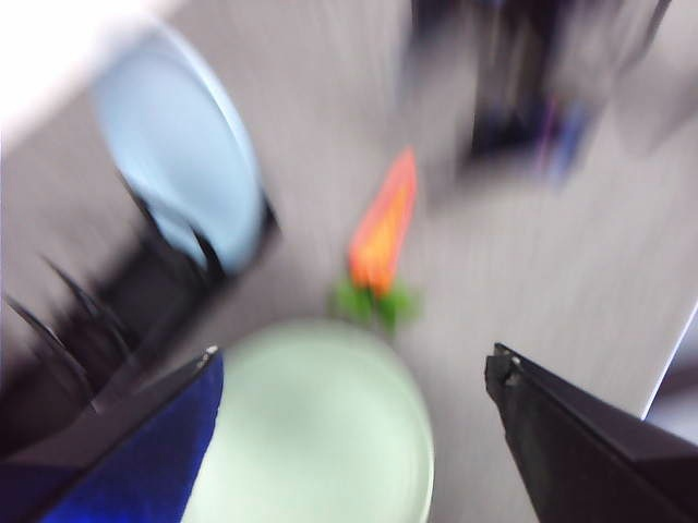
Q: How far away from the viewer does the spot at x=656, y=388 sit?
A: 37.9 cm.
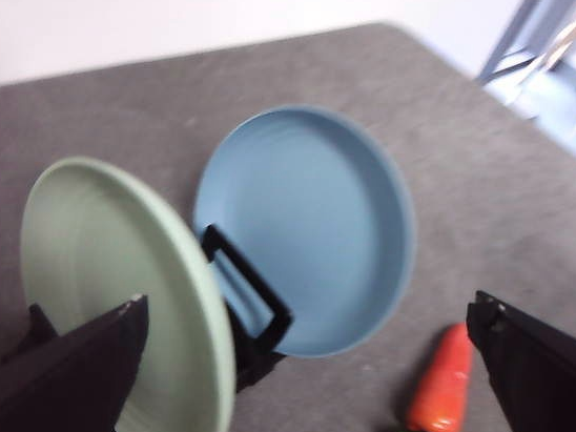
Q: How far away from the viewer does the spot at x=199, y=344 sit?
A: 25.2 cm.
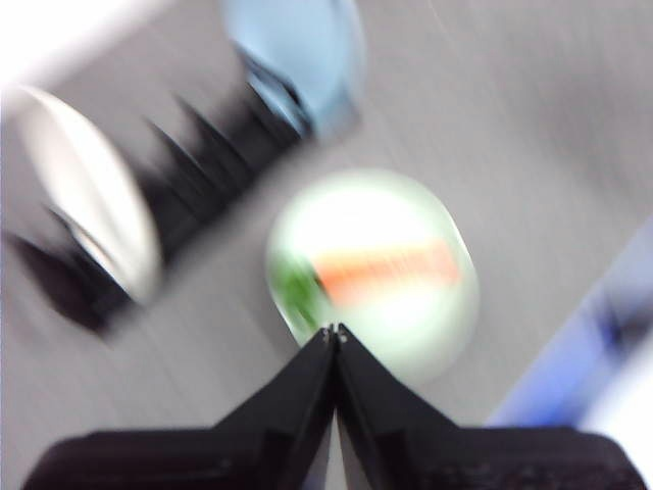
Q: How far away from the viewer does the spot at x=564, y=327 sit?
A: 44.5 cm.
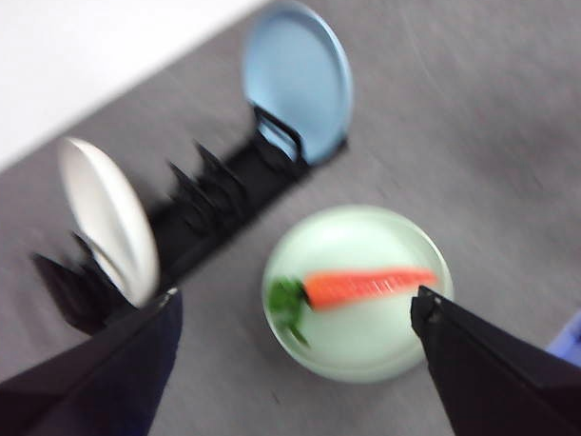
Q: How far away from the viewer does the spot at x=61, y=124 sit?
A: 78.3 cm.
